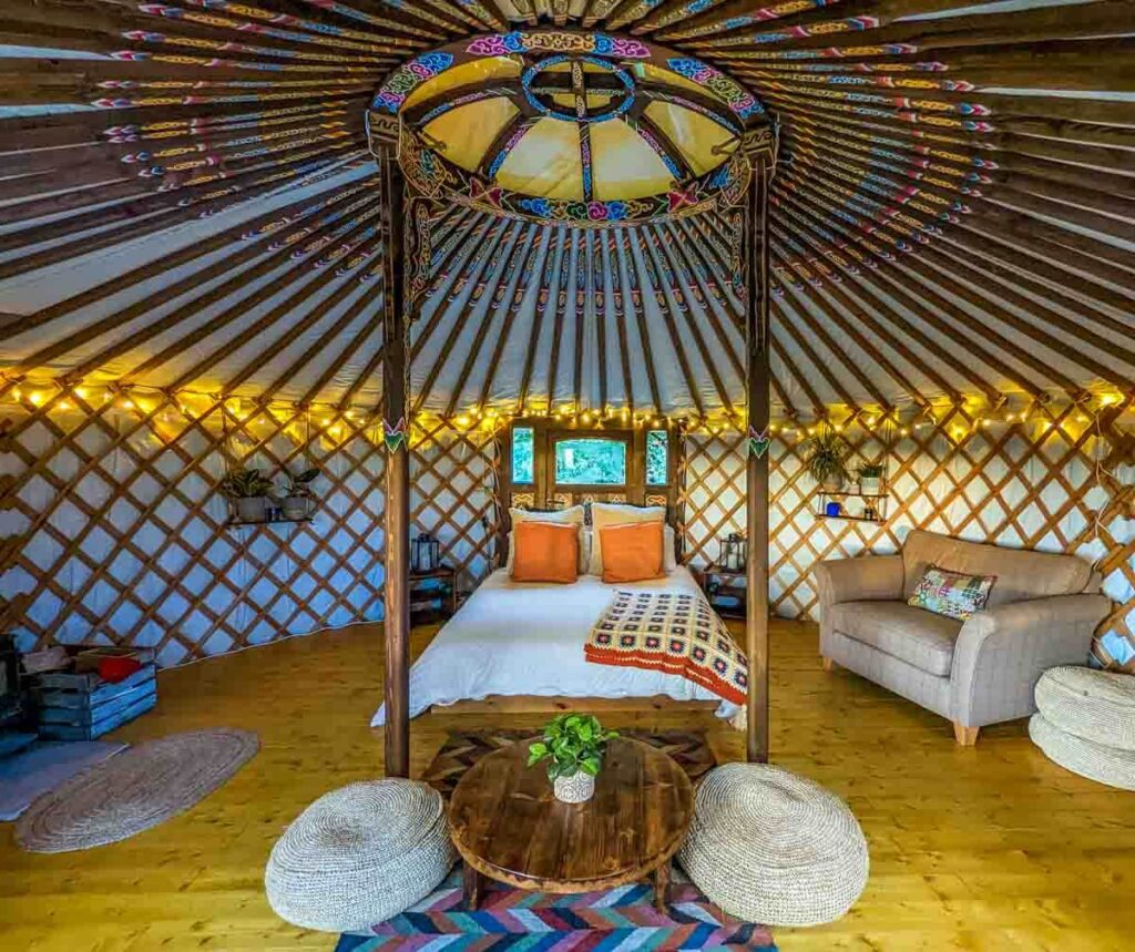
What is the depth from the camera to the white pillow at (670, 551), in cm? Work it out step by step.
Edges: (667, 523), (668, 573)
True size parallel to the image plane: about 37.0 cm
Size in pixels = sqrt((668 - 667)^2 + (573 - 523)^2) = 50 px
Focal length: about 570 px
Distance = focal length * true size / size in pixels = 570 * 37.0 / 50 = 421.8 cm
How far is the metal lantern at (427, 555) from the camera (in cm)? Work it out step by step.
Edges: (424, 532), (424, 573)
True size parallel to the image plane: about 34.3 cm
Size in pixels = 573 - 532 = 41 px
Distance = focal length * true size / size in pixels = 570 * 34.3 / 41 = 476.9 cm
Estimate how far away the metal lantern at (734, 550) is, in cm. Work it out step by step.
Edges: (732, 532), (732, 572)
True size parallel to the image plane: about 33.4 cm
Size in pixels = 572 - 532 = 40 px
Distance = focal length * true size / size in pixels = 570 * 33.4 / 40 = 475.9 cm
